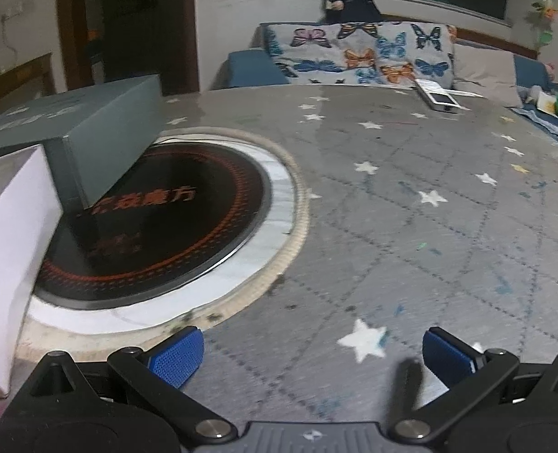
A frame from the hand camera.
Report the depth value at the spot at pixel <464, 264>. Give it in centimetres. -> 20.1 centimetres
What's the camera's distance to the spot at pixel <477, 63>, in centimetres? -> 172.9 centimetres
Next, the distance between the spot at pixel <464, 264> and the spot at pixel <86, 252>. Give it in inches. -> 10.8 inches
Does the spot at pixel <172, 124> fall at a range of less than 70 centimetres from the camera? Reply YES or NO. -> YES
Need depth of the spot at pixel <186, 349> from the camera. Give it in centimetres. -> 11.7 centimetres
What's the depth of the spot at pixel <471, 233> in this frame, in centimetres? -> 22.6 centimetres
